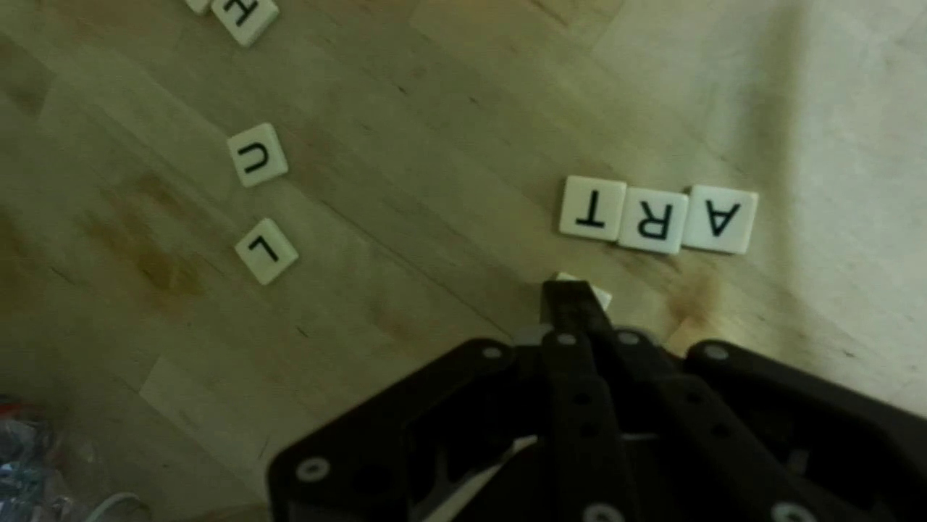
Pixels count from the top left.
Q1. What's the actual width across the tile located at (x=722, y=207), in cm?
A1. around 1.9 cm

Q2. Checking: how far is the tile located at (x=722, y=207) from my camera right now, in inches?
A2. around 6.3 in

